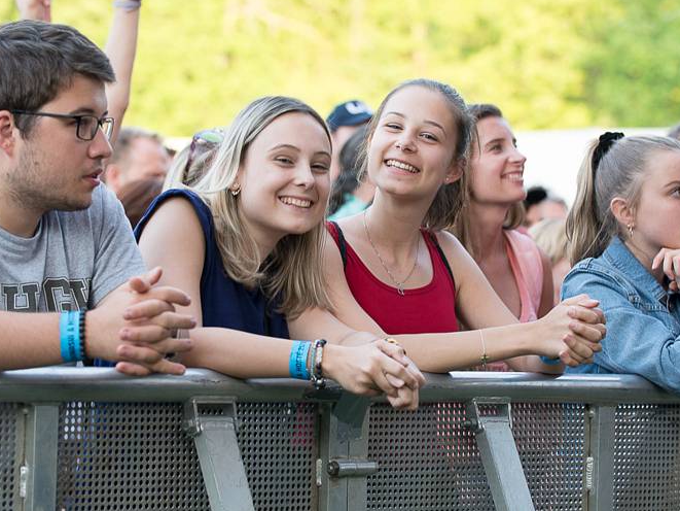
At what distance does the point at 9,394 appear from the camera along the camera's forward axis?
2.71 metres

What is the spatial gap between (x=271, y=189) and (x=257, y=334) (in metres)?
0.46

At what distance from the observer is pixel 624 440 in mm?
3595

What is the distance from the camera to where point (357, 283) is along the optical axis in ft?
13.1

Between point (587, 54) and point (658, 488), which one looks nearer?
point (658, 488)

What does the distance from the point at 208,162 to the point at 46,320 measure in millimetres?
1687

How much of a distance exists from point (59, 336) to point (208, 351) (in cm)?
46

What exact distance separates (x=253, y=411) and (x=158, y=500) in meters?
0.32

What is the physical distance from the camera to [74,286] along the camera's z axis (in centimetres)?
318

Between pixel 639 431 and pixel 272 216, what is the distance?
1.29 metres

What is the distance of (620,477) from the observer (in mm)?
3576

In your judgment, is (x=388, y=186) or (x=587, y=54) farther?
(x=587, y=54)

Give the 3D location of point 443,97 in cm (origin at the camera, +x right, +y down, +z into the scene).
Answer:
(37, -57, 432)

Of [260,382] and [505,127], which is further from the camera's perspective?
[505,127]

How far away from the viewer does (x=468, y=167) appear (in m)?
4.99

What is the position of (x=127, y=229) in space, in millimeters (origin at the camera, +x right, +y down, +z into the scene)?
(-590, -73, 3339)

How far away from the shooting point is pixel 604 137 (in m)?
4.63

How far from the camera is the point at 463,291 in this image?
425 centimetres

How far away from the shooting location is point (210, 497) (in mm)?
2875

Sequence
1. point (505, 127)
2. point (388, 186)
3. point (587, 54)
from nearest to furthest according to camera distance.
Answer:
1. point (388, 186)
2. point (505, 127)
3. point (587, 54)

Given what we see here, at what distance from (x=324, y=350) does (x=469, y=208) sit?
7.31ft

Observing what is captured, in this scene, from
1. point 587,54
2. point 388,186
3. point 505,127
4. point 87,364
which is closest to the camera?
point 87,364

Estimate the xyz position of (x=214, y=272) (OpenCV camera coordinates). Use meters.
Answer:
(-0.37, 0.05, 3.54)
